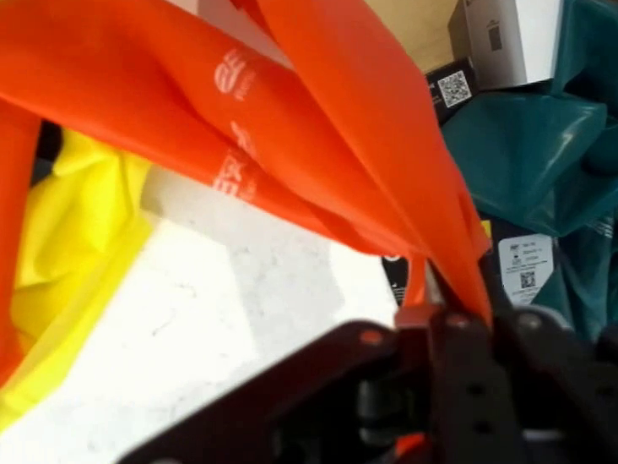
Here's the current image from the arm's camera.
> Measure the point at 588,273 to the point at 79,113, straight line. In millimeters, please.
approx. 362mm
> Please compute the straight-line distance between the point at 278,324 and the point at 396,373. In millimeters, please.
approx. 142mm
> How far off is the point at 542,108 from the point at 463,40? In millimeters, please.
approx. 88mm
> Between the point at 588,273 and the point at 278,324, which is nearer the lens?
the point at 278,324
